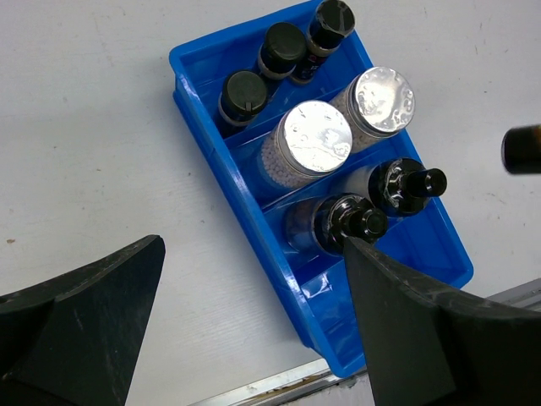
<question>Camera distance of the whitish black-capped bottle @ (318, 223) in m? Tell me briefly.</question>
<answer>Approximately 0.300 m.</answer>
<question>Would a 0.03 m slot accommodate the whitish black-capped bottle @ (318, 223) widthwise?</question>
<answer>nope</answer>
<question>How far from the camera would you say the blue tray is in m? Tell me briefly.</question>
<answer>That's 0.385 m.</answer>
